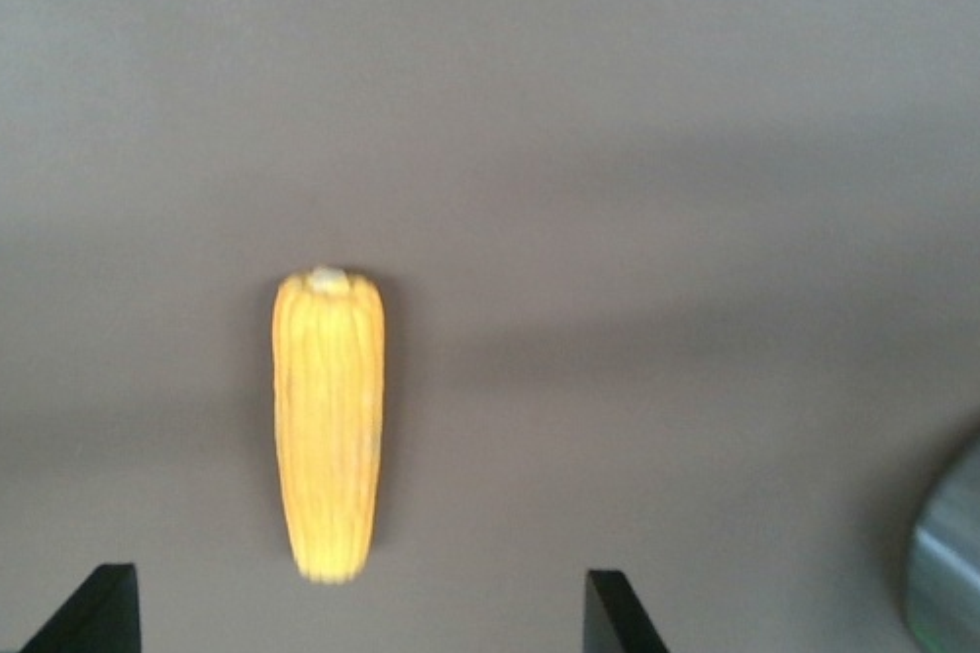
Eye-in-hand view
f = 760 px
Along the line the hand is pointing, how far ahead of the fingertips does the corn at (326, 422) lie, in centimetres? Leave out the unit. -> 17.7
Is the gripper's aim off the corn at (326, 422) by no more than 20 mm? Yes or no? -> no
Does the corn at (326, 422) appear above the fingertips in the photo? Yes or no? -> yes
